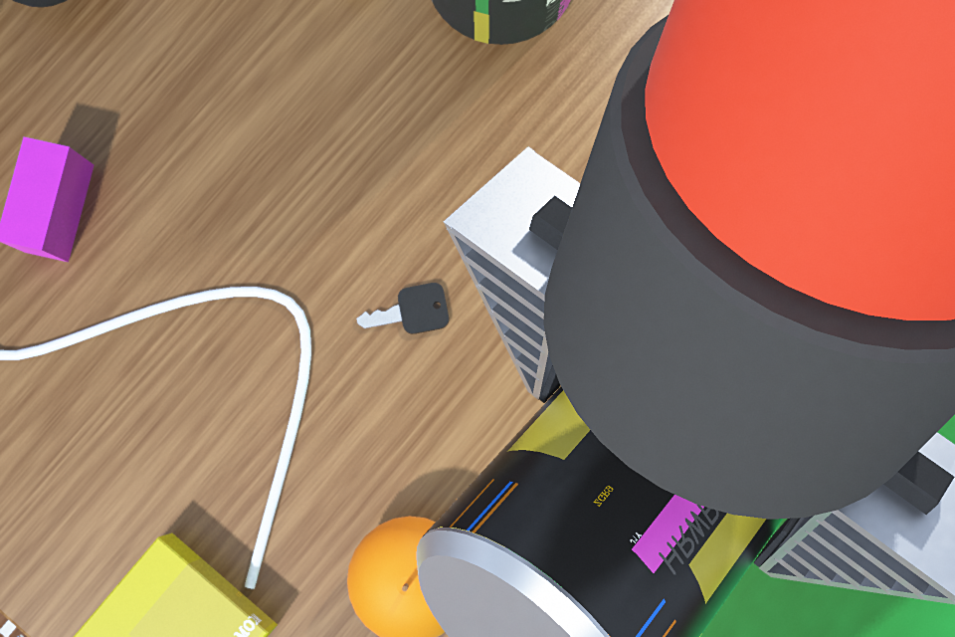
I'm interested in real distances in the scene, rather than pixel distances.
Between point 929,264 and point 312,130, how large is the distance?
494mm

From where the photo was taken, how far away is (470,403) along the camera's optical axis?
0.610 m

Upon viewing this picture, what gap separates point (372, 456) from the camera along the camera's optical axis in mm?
607

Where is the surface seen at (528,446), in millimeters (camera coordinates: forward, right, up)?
(280, 12, -31)

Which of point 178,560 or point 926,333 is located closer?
point 926,333

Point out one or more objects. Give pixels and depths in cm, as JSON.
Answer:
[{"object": "block", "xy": [45, 199], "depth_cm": 58.4}]

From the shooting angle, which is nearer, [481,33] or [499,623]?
[499,623]

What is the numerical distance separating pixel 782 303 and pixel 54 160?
488 mm

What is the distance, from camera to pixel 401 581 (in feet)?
1.787

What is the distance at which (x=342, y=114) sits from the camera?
0.627 metres

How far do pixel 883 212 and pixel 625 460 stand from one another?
0.085 m

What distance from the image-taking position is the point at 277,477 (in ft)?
1.971

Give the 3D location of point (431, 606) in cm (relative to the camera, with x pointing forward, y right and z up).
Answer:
(29.3, -1.2, -7.2)

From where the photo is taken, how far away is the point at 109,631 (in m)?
0.571

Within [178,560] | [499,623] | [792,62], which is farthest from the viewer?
[178,560]

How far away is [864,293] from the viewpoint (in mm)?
173

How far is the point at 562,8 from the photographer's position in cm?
61.6

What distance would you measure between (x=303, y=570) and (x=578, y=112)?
0.921 feet
